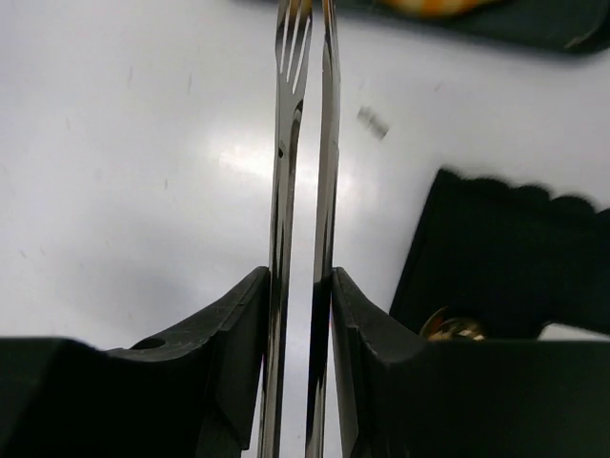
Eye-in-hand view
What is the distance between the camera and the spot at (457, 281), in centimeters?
30.5 centimeters
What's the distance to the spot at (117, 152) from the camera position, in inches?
14.8 inches
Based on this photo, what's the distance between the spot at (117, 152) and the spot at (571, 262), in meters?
0.420 meters
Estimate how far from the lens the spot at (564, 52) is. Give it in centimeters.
28.3 centimeters
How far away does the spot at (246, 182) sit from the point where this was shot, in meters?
0.349 meters
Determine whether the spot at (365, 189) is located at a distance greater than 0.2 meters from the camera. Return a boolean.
true
